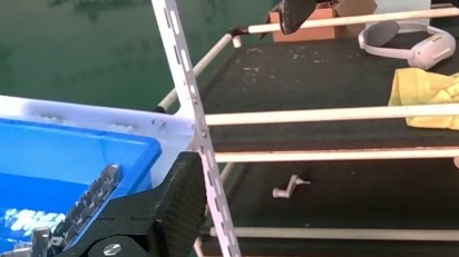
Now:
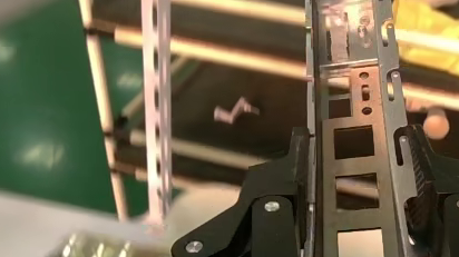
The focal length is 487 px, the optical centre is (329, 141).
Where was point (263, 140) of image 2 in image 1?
[318, 207]
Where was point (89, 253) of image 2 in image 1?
out of view
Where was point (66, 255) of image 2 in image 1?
out of view
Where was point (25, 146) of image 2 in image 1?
hidden
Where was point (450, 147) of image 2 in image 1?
out of view
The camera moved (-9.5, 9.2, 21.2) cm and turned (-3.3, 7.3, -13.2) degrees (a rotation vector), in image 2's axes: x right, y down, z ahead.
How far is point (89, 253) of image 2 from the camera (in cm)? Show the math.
Same point in image 1: out of view, so can't triangulate
Estimated depth ≈ 45.5 cm
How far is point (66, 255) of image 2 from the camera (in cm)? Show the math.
Same point in image 1: out of view, so can't triangulate
Estimated depth ≈ 45.3 cm
